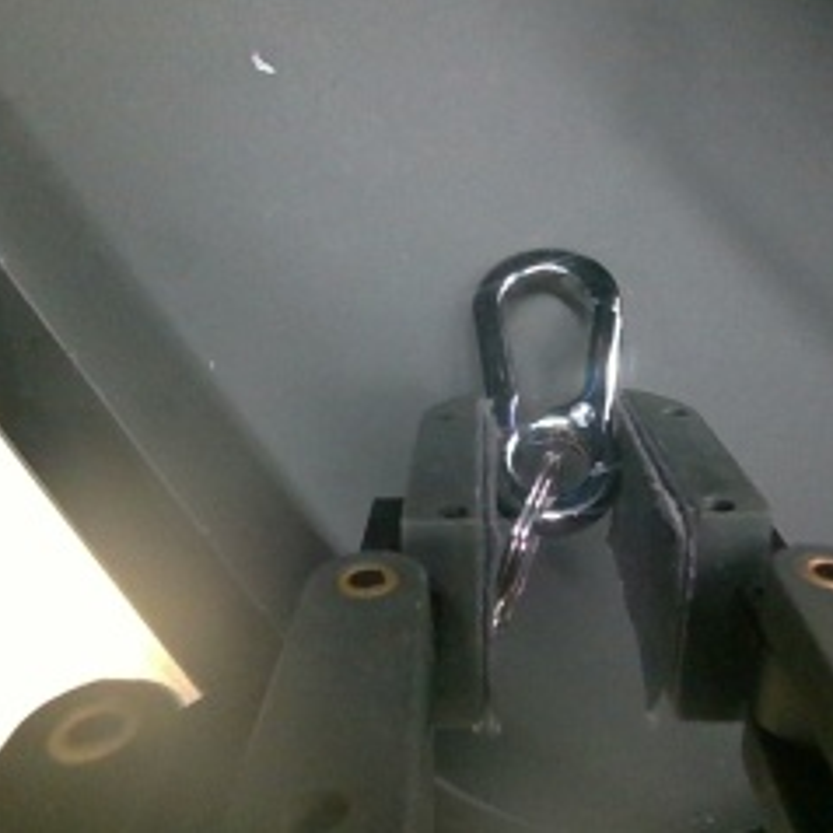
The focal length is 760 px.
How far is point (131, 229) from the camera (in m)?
0.127
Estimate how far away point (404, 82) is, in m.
0.127
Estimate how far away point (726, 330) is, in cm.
13.1
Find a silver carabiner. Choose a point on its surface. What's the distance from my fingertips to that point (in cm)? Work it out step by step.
Where the fingertips would meet: at (545, 456), depth: about 11.2 cm
Silver carabiner: at (572, 428), depth: about 10.6 cm
Ahead = object depth - fingertip depth = 10.6 - 11.2 = -0.6 cm
Right of the fingertips: about 0.3 cm
Down from the fingertips: about -0.4 cm
Total distance = sqrt(ahead^2 + right^2 + down^2) = sqrt((-0.6)^2 + 0.3^2 + (-0.4)^2) = 0.8 cm
